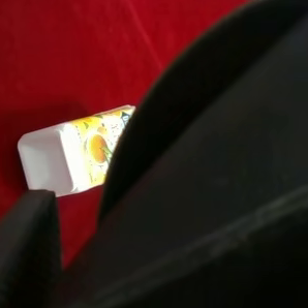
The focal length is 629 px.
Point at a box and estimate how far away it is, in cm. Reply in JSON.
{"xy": [74, 147], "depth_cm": 37.1}
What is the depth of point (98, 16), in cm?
49.5
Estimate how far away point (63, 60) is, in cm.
44.6
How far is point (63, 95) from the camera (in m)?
0.44
